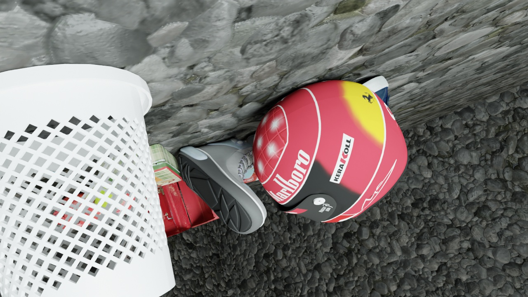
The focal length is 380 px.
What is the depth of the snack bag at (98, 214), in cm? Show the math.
Edge pixels: (52, 214), (130, 194)
True size ~ 17.6 cm
Size in the image = sqrt((130 - 52)**2 + (214 - 194)**2) = 81 px
Depth = focal length * true size / size in the image = 380 * 17.6 / 81 = 82.6 cm
